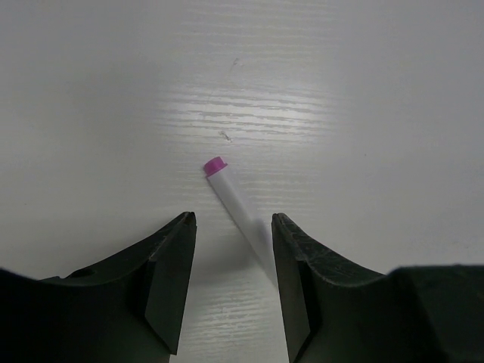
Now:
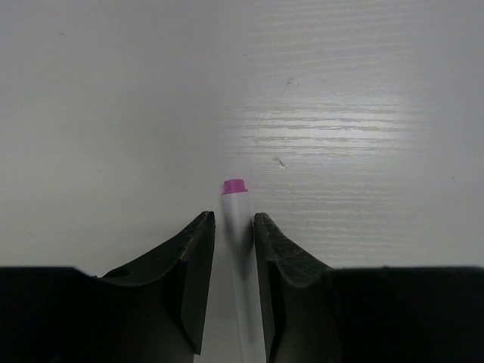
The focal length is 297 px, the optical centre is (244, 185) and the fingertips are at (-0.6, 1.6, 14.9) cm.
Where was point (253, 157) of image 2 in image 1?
[201, 131]
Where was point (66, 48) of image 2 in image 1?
out of view
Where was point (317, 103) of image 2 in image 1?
[259, 84]
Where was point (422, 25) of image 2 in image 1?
[347, 25]
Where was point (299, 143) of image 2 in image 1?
[244, 119]
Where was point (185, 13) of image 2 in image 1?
out of view
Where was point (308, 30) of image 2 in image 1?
[252, 16]
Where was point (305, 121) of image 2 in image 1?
[249, 100]
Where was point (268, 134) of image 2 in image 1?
[215, 110]
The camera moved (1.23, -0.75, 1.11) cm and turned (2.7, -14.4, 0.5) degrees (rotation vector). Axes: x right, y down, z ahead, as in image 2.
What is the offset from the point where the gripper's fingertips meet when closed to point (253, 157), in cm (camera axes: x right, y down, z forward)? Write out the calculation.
Match in image 1: (201, 131)
Lens distortion: small
Without the rotation = (201, 131) rotated by (-2.7, 14.4, -0.5) degrees = (276, 146)
Shift in x = 276 - 253 = 23 px
Pixels from centre = 276 - 244 = 32 px
Depth = (focal length * move right - pixels from centre * move ahead) / shift = (297 * 1.23 - 32 * 1.11) / 23 = (365.31 - 35.52) / 23 = 329.79 / 23 = 14.3 cm
Right of the camera = (x - centre x) * depth / focal length = (253 - 244) * 14.3 / 297 = 0.4 cm
Down from the camera = (y - centre y) * depth / focal length = (157 - 185) * 14.3 / 297 = -1.3 cm
From the fingertips = (right, down, depth) - fingertips = (0.4, -1.3, 14.3) - (-0.6, 1.6, 14.9) = (1.0, -2.9, -0.6) cm
Is that point where the fingertips would close? no
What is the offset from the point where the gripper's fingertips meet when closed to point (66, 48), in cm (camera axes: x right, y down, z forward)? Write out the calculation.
Match in image 1: out of view, so can't triangulate
Depth by eye ≈ 15.6 cm
Right of the camera = (x - centre x) * depth / focal length = (66 - 244) * 15.6 / 297 = -9.3 cm
Down from the camera = (y - centre y) * depth / focal length = (48 - 185) * 15.6 / 297 = -7.2 cm
From the fingertips = (right, down, depth) - fingertips = (-9.3, -7.2, 15.6) - (-0.6, 1.6, 14.9) = (-8.7, -8.8, 0.7) cm
Is that point where the fingertips would close? no
